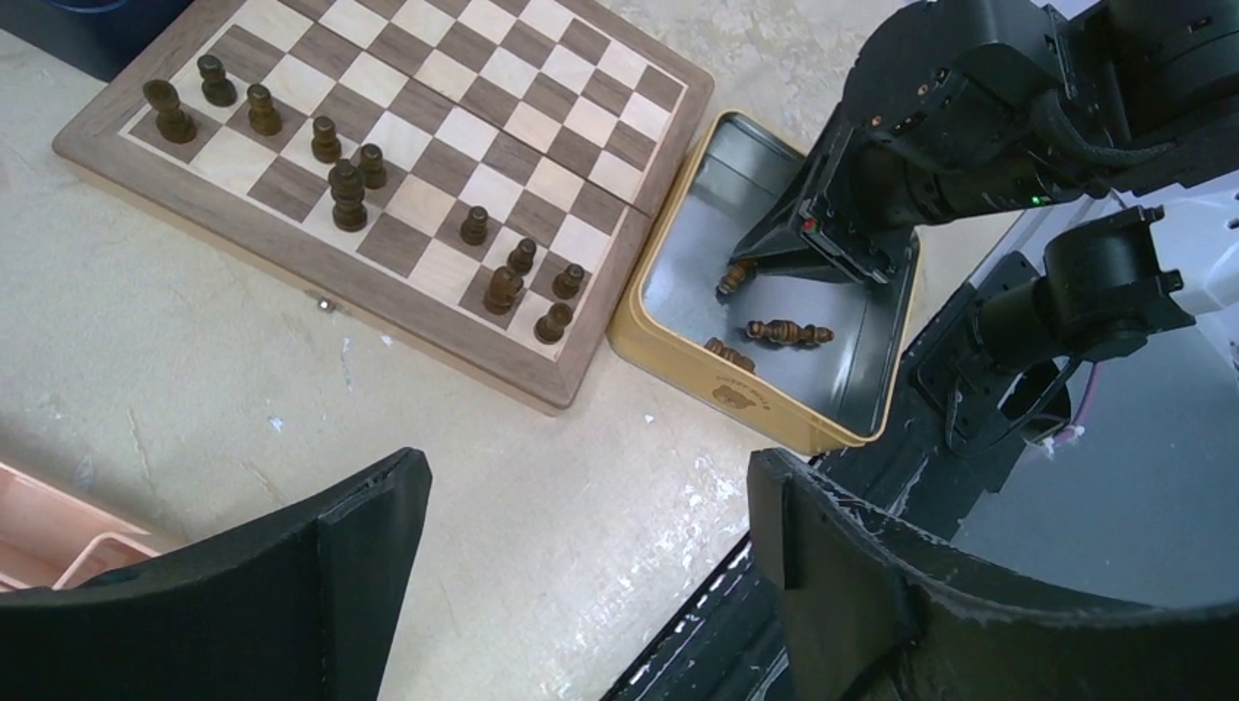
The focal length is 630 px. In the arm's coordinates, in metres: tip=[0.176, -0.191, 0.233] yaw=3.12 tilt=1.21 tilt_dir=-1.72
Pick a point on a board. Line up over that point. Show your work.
Board: at (526, 108)
Spot straight below the gripper: (475, 536)
Offset right in the picture ≈ 0.004 m
Offset up in the picture ≈ 0.263 m
Picture right, in the arm's axes = (cos(yaw), sin(yaw)) = (cos(3.12), sin(3.12)) = (-1.000, 0.022)
Picture up, in the arm's axes = (-sin(yaw), cos(yaw)) = (-0.022, -1.000)
Move = offset right × picture right + offset up × picture up = 0.004 × (-1.000, 0.022) + 0.263 × (-0.022, -1.000) = (-0.010, -0.263) m
Target = tip + move = (0.176, -0.191) + (-0.010, -0.263) = (0.166, -0.454) m
Distance to move = √((-0.010)² + (-0.263)²) = 0.263 m
Lined up before moving (within 0.02 m)? 0.263 ≥ 0.02, so no
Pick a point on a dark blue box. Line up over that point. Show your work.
Dark blue box: at (92, 32)
Spot straight below the gripper: (475, 536)
Offset right in the picture ≈ -0.215 m
Offset up in the picture ≈ 0.228 m
Picture right, in the arm's axes = (cos(yaw), sin(yaw)) = (cos(3.12), sin(3.12)) = (-1.000, 0.022)
Picture up, in the arm's axes = (-sin(yaw), cos(yaw)) = (-0.022, -1.000)
Move = offset right × picture right + offset up × picture up = -0.215 × (-1.000, 0.022) + 0.228 × (-0.022, -1.000) = (0.210, -0.233) m
Target = tip + move = (0.176, -0.191) + (0.210, -0.233) = (0.386, -0.424) m
Distance to move = √(0.210² + (-0.233)²) = 0.314 m
Lined up before moving (within 0.02 m)? 0.314 ≥ 0.02, so no
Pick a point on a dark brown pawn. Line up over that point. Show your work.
Dark brown pawn: at (174, 123)
Spot straight below the gripper: (475, 536)
Offset right in the picture ≈ -0.173 m
Offset up in the picture ≈ 0.190 m
Picture right, in the arm's axes = (cos(yaw), sin(yaw)) = (cos(3.12), sin(3.12)) = (-1.000, 0.022)
Picture up, in the arm's axes = (-sin(yaw), cos(yaw)) = (-0.022, -1.000)
Move = offset right × picture right + offset up × picture up = -0.173 × (-1.000, 0.022) + 0.190 × (-0.022, -1.000) = (0.169, -0.194) m
Target = tip + move = (0.176, -0.191) + (0.169, -0.194) = (0.345, -0.385) m
Distance to move = √(0.169² + (-0.194)²) = 0.257 m
Lined up before moving (within 0.02 m)? 0.257 ≥ 0.02, so no
